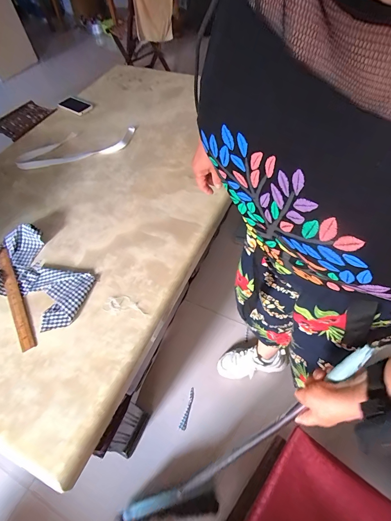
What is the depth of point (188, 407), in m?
1.000
